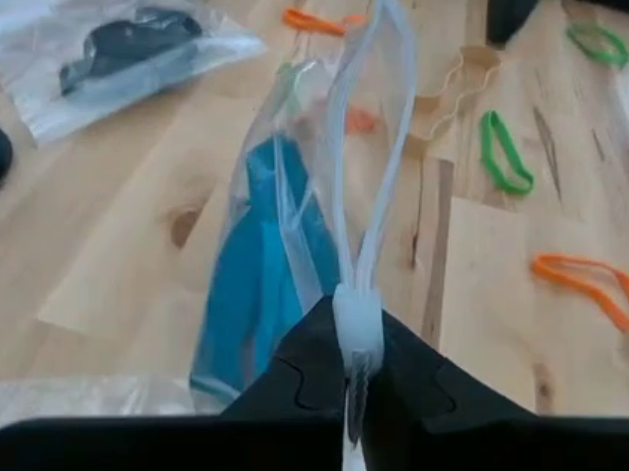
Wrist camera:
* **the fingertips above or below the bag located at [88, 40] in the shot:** Below.
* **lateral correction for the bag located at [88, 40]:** Left: 6 in.
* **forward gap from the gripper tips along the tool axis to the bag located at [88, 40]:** 9 in.
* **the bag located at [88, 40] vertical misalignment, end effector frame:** Up: 3 in.
